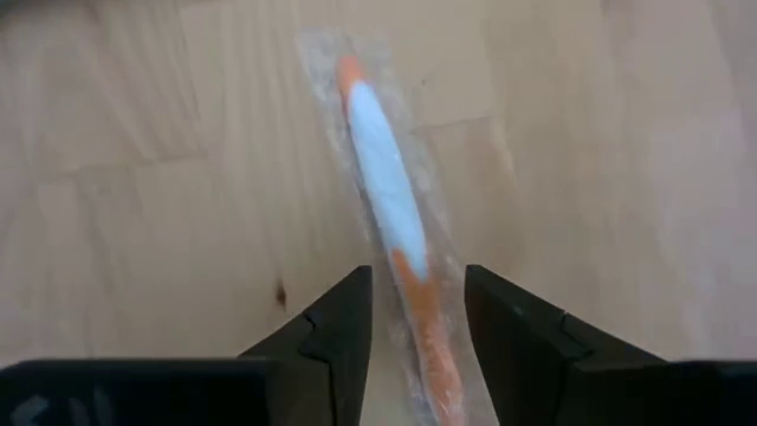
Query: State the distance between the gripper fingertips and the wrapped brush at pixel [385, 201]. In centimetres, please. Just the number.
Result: 2.5
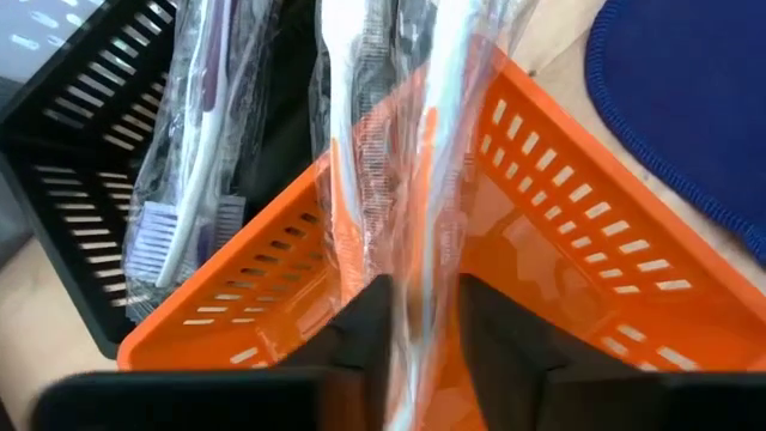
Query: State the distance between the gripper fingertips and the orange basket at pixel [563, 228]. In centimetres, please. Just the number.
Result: 6.2
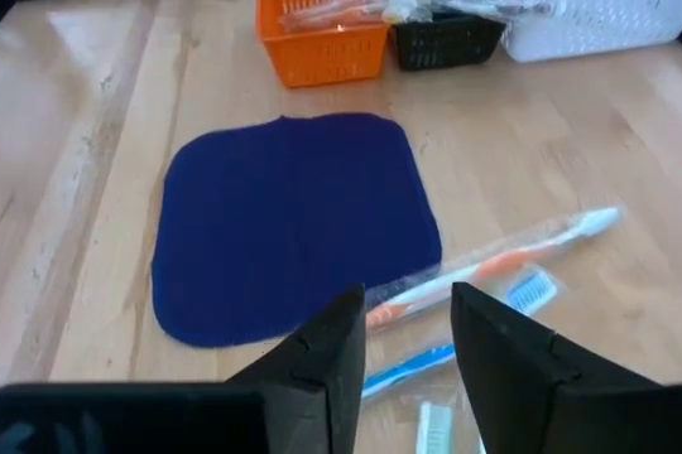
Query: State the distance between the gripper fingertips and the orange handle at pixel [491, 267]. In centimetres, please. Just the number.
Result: 16.2
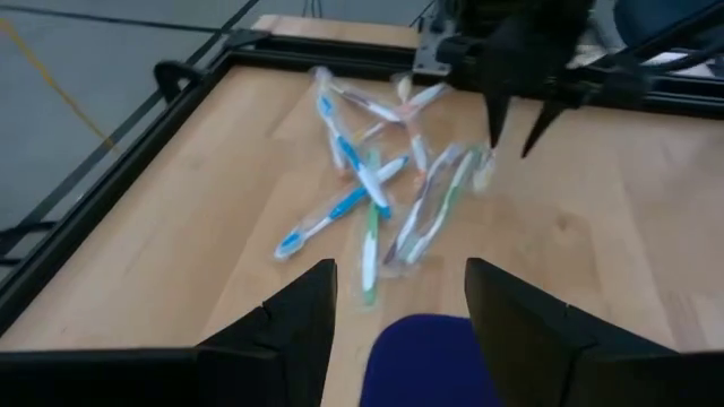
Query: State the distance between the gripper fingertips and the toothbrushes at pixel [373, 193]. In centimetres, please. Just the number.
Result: 26.0
